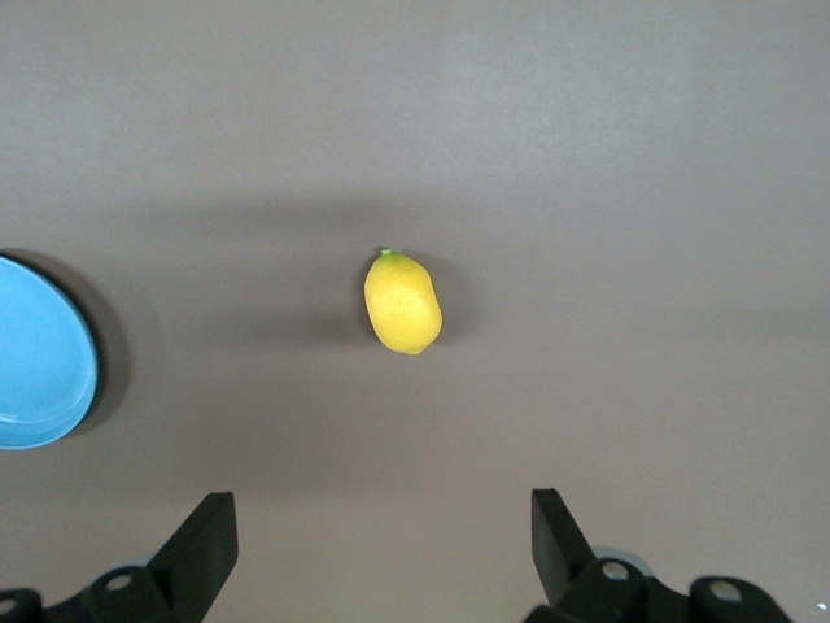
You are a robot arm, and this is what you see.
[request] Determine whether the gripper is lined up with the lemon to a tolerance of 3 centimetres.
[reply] no
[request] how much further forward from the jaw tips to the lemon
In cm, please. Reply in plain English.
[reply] The along-axis distance from the fingertips to the lemon works out to 24.9 centimetres.
